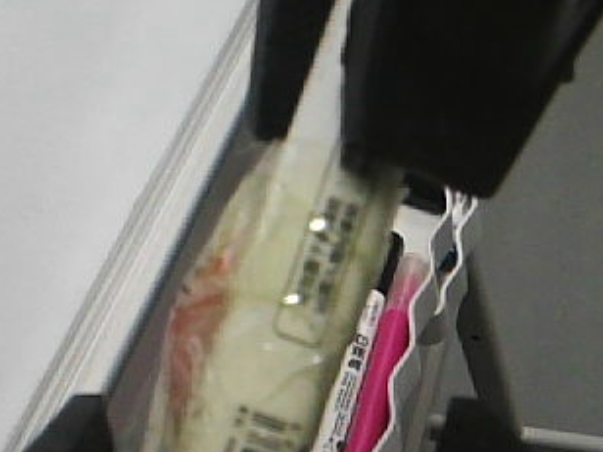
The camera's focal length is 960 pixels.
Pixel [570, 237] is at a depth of 142.7 cm.
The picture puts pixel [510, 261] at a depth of 141.6 cm.
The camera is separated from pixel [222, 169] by 36.3 cm.
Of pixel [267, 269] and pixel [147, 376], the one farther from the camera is pixel [147, 376].
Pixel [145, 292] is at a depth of 31.5 cm.
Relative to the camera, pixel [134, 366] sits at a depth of 31.0 cm.
